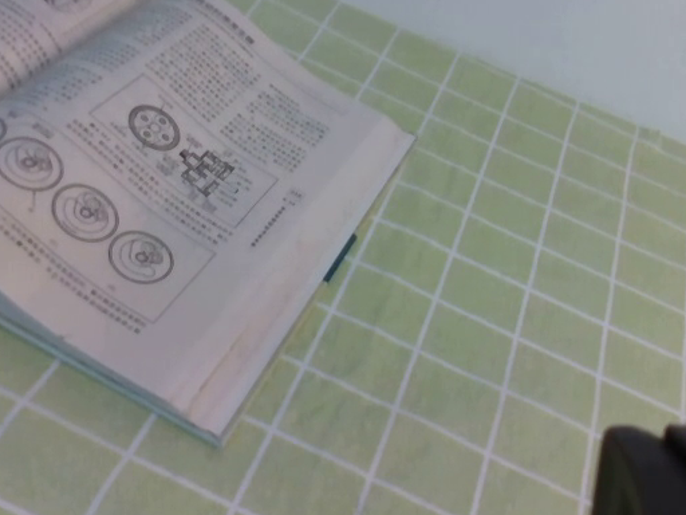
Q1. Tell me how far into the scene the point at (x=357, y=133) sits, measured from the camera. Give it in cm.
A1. 50.8cm.

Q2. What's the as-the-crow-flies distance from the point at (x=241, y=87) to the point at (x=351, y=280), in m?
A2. 0.145m.

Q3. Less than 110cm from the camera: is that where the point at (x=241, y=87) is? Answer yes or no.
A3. Yes.

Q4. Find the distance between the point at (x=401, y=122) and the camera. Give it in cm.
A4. 54.4cm.

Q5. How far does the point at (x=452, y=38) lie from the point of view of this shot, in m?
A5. 0.625m.

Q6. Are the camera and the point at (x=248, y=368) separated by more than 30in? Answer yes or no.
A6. No.

